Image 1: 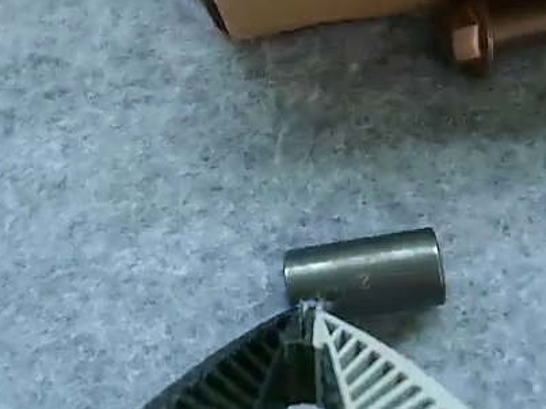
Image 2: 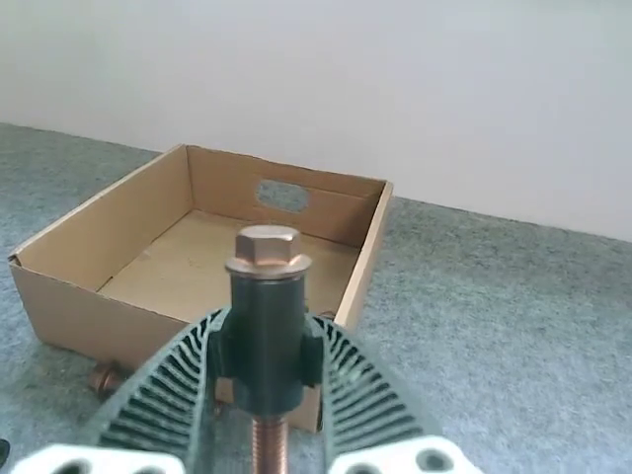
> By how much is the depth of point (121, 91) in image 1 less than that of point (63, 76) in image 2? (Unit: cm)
34 cm
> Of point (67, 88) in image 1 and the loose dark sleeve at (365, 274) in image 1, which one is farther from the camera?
point (67, 88) in image 1
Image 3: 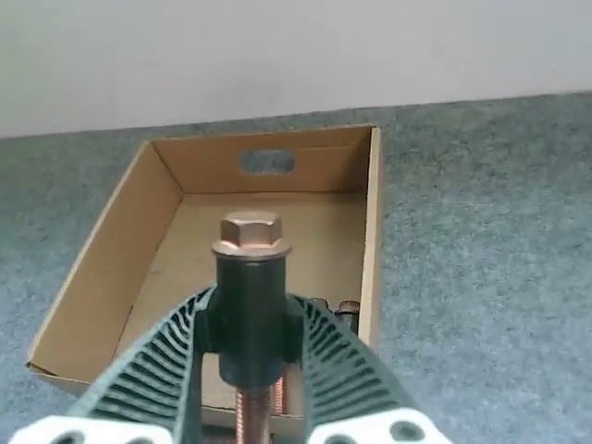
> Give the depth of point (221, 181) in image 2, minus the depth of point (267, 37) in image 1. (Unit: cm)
24 cm
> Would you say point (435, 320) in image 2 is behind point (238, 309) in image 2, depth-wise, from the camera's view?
yes
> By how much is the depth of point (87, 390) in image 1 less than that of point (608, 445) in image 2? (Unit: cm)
10 cm
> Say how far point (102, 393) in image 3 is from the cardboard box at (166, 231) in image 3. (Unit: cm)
approx. 31 cm
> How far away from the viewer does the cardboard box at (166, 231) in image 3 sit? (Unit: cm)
approx. 38 cm
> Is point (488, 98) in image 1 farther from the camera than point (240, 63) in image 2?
no
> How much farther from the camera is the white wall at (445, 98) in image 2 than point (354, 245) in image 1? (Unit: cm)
27 cm
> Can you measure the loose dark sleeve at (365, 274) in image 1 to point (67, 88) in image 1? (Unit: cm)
approx. 10 cm
